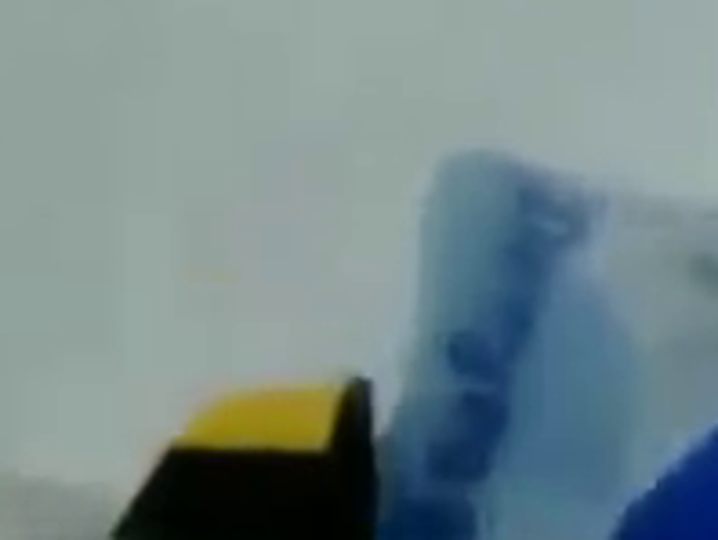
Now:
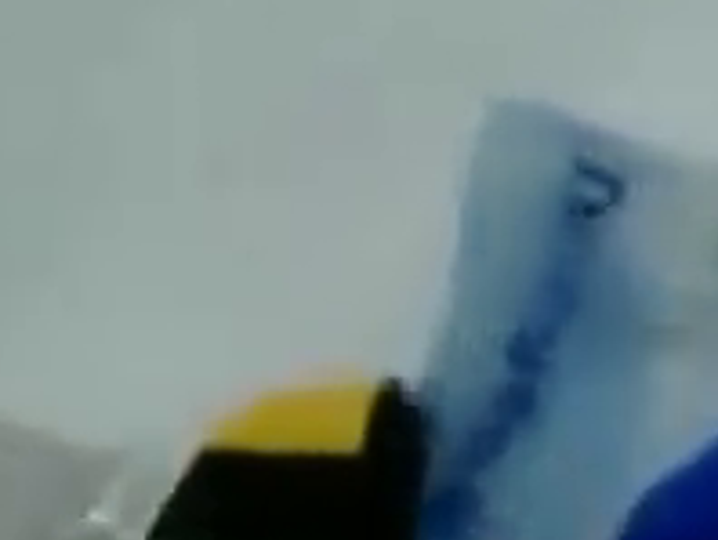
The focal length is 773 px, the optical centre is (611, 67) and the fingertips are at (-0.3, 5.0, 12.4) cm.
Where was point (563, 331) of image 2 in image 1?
[536, 357]
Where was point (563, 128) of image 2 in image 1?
[518, 171]
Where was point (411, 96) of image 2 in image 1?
[374, 152]
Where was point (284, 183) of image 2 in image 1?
[259, 238]
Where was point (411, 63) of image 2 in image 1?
[373, 123]
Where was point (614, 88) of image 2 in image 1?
[564, 132]
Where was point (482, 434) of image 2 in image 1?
[461, 454]
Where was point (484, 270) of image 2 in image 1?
[450, 306]
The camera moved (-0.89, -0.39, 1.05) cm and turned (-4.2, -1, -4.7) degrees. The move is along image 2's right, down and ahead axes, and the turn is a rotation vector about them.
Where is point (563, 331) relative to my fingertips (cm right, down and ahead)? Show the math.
Match in image 1: (536, 357)
Lens distortion: too large to triangulate
Depth by eye ≈ 13.1 cm
Right of the camera ≈ -0.8 cm
Down from the camera ≈ 4.7 cm
From the fingertips = (right, down, depth) − fingertips = (-0.8, 4.7, 13.1) − (-0.3, 5.0, 12.4) = (-0.5, -0.3, 0.7) cm
Between the fingers? maybe
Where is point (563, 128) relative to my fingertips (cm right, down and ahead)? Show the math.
Match in image 1: (518, 171)
Lens distortion: small
Without the rotation = (518, 171) rotated by (4.2, 1, 4.7) degrees = (526, 106)
Parallax in x = 526 − 563 = -37 px
Pixels from centre = 526 − 611 = -85 px
Depth = (focal length × move right − pixels from centre × move ahead) / parallax = (773 × (-0.89) − (-85) × 1.05) / (-37) = (-687.97 − (-89.25)) / (-37) = -598.72 / (-37) = 16.2 cm
Right of the camera = (x − centre x) × depth / focal length = (563 − 611) × 16.2 / 773 = -1.0 cm
Down from the camera = (y − centre y) × depth / focal length = (128 − 67) × 16.2 / 773 = 1.3 cm
From the fingertips = (right, down, depth) − fingertips = (-1.0, 1.3, 16.2) − (-0.3, 5.0, 12.4) = (-0.7, -3.7, 3.8) cm
Between the fingers? no
